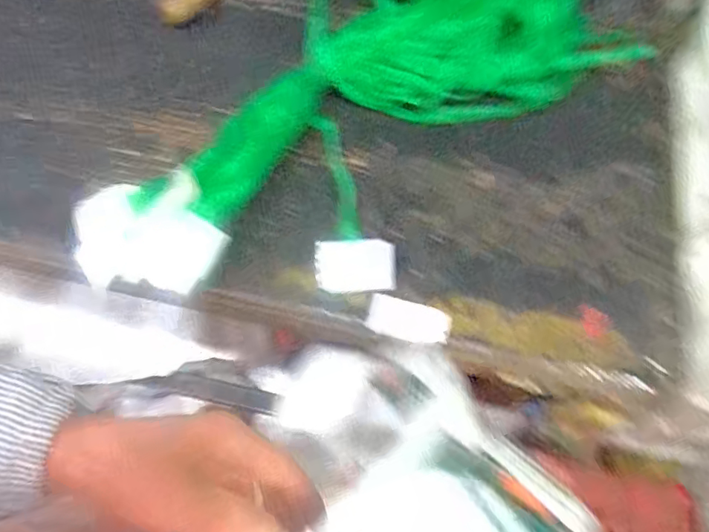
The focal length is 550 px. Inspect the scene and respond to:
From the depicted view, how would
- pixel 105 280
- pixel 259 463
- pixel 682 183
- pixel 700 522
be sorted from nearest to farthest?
pixel 259 463 < pixel 105 280 < pixel 682 183 < pixel 700 522

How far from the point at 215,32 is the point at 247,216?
26.5 centimetres

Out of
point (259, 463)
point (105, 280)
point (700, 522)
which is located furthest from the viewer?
point (700, 522)

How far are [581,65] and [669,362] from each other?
311 mm

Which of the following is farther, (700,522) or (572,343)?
(700,522)

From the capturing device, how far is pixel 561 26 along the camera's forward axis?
1.867ft

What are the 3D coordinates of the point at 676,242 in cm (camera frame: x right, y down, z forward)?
(28.8, -2.1, 48.9)

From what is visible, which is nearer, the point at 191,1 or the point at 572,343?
the point at 572,343

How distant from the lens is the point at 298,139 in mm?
529

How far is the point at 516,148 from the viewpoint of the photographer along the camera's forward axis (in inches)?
21.60

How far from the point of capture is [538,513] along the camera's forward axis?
0.27m

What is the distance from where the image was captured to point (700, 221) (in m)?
0.49

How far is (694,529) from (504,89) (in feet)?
1.62

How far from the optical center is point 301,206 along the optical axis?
510 millimetres

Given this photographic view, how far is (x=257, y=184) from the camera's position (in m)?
0.51

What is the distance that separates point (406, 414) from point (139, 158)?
354mm

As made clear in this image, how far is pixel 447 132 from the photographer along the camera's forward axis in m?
0.55

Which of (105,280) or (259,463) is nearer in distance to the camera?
(259,463)

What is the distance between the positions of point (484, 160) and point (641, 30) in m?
0.24

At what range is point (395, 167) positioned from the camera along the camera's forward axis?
0.54 meters

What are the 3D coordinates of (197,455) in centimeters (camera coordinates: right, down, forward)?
(-7.8, 9.5, 27.2)

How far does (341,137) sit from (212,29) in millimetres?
228

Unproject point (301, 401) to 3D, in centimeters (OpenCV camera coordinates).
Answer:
(-4.5, 11.4, 45.8)
